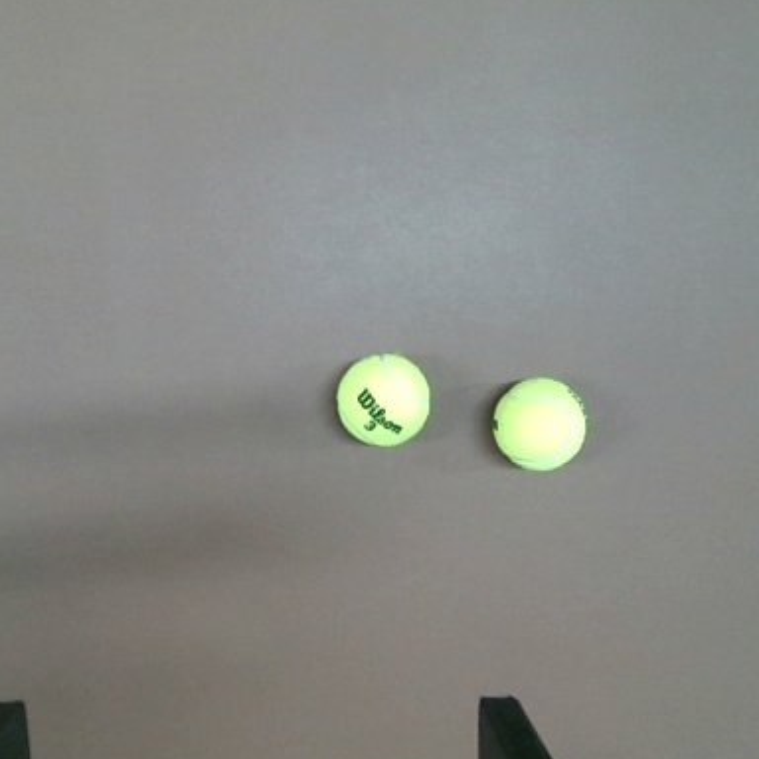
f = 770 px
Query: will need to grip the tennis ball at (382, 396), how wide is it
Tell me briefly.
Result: Best guess: 64 mm.
